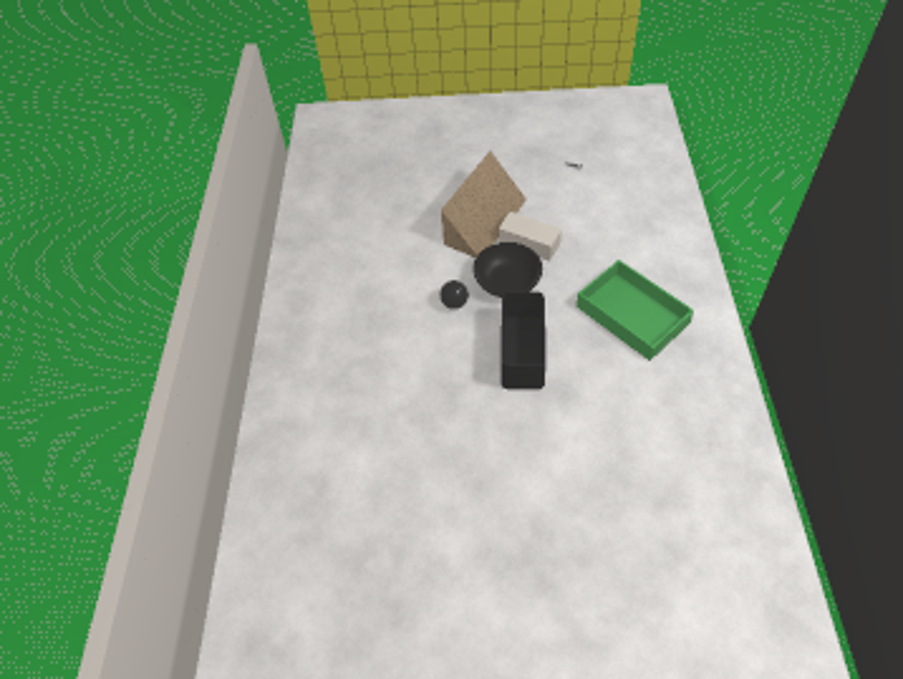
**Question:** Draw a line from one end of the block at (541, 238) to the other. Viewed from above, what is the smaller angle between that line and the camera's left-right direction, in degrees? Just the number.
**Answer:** 28

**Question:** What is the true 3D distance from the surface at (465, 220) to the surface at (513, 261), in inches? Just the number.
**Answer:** 4

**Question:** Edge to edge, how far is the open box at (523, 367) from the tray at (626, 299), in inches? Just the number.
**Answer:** 2

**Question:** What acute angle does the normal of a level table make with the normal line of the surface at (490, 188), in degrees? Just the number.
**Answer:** 49

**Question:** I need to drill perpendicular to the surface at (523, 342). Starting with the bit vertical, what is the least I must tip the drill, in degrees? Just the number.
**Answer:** 0

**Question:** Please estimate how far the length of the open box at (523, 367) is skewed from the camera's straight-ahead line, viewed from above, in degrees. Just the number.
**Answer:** 7

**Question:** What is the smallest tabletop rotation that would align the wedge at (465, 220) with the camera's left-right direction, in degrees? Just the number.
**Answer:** 59

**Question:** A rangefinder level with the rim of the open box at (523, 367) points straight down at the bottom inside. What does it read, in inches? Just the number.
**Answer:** 2

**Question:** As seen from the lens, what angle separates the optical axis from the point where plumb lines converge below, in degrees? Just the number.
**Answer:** 35

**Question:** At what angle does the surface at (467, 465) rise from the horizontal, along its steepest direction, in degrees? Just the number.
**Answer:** 0

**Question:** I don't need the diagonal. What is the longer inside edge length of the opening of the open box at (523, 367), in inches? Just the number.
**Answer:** 4

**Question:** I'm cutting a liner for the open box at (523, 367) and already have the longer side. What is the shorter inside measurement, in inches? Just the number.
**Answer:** 2

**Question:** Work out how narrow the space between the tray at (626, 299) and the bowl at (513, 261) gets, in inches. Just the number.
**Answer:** 2

